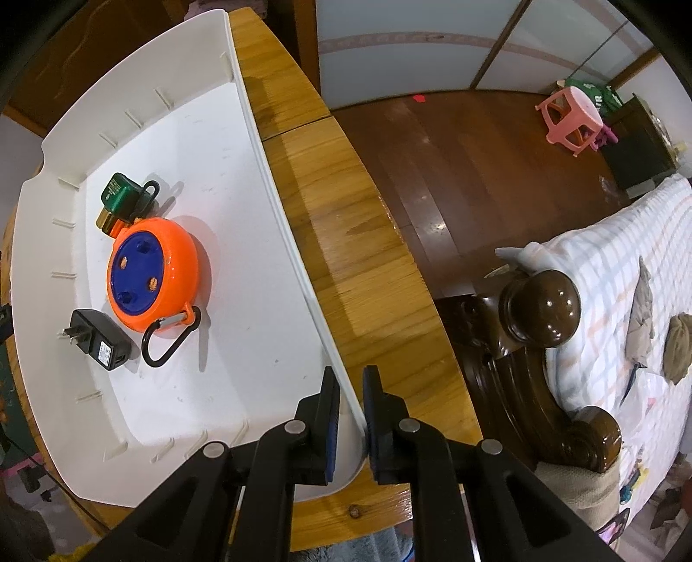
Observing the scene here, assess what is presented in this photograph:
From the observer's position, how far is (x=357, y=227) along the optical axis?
0.17 metres

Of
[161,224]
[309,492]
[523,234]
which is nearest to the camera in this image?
[309,492]

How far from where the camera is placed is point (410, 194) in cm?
84.7

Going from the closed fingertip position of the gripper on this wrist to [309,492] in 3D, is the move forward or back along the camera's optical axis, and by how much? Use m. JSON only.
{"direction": "back", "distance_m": 0.031}

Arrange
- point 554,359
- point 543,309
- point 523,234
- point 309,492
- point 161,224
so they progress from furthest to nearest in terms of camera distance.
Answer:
point 523,234, point 554,359, point 543,309, point 161,224, point 309,492

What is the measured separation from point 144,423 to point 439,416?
23.2 cm

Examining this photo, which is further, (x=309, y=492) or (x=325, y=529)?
(x=325, y=529)

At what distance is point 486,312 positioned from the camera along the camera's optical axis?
15.03 inches

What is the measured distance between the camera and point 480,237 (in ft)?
2.79

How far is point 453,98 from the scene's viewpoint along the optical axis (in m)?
0.86

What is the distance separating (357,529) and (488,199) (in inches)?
41.14

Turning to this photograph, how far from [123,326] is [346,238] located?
18.9 cm

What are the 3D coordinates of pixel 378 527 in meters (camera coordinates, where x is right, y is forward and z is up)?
(0.023, 0.164, -0.184)

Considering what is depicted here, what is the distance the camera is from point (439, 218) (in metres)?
0.85

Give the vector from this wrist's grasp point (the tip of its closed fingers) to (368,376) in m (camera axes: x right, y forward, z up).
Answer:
(0.007, -0.019, 0.007)

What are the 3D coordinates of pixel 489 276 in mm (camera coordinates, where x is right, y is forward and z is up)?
(337, 583, 72)

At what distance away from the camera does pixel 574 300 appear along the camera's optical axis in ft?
0.88

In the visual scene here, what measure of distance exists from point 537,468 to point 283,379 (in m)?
0.51

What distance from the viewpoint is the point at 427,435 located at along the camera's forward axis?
7.3cm

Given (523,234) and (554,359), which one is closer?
(554,359)

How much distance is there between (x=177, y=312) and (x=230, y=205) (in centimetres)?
8.1

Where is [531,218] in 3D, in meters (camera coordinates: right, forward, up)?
(0.739, 0.866, 0.355)

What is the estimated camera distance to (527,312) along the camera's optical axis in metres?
0.31

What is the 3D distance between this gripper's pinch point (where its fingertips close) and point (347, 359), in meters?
0.04

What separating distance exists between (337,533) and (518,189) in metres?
1.20

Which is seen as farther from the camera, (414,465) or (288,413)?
(288,413)

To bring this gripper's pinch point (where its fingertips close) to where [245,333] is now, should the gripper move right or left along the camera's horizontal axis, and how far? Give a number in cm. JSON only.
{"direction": "left", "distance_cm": 6.8}
